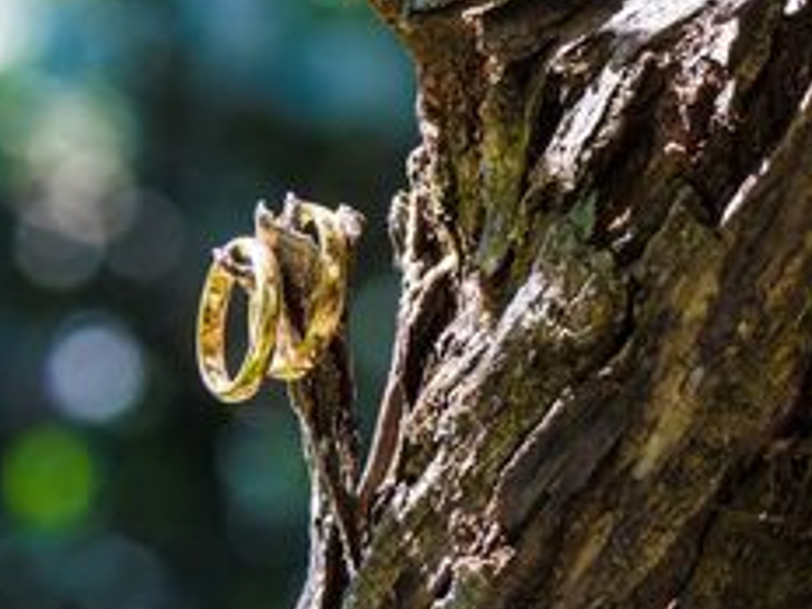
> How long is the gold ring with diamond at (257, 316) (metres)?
0.020 m.
